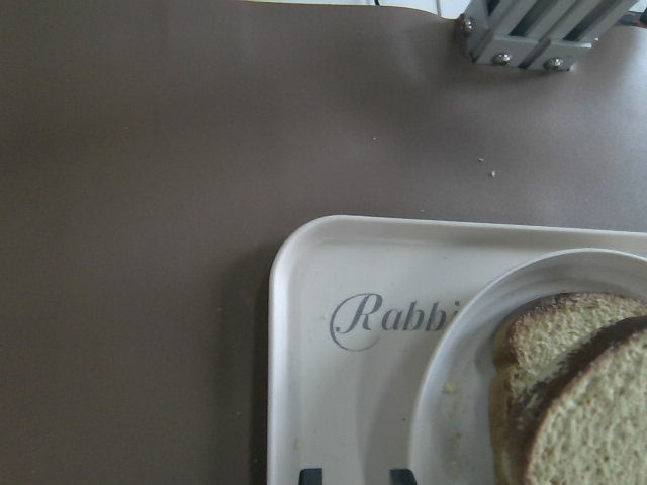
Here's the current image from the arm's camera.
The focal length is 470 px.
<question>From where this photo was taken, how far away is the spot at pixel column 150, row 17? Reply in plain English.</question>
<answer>Somewhere near 24.5 centimeters.</answer>
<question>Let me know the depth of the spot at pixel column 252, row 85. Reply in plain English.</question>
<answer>The camera is 24.7 centimeters from the spot at pixel column 252, row 85.</answer>
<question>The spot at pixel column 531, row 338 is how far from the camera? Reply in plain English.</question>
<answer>About 20.6 centimeters.</answer>
